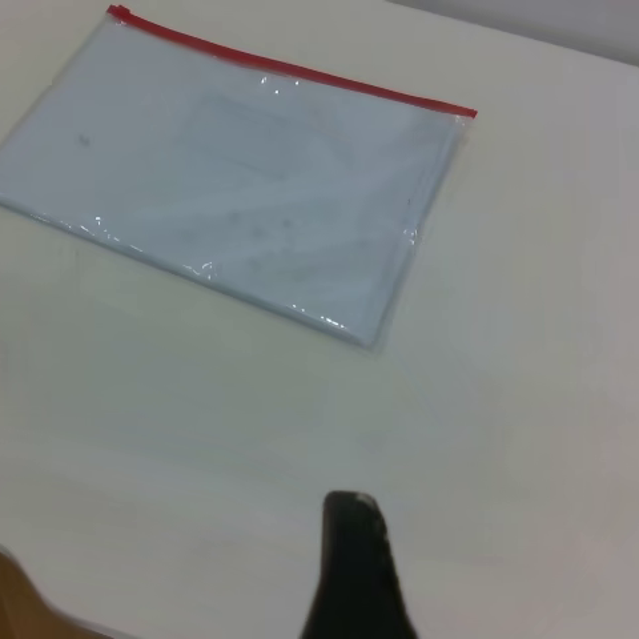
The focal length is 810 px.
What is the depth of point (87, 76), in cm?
66.4
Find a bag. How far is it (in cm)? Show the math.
Location: (222, 187)
Opposite edges: (50, 86), (421, 230)
Apparent size = √((421 - 50)² + (230 - 86)²) = 398 px
Physical size ≈ 31.4 cm
Depth = focal length × physical size / apparent size = 810 × 31.4 / 398 = 63.9 cm
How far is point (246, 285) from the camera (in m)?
0.562
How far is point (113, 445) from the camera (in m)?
0.494
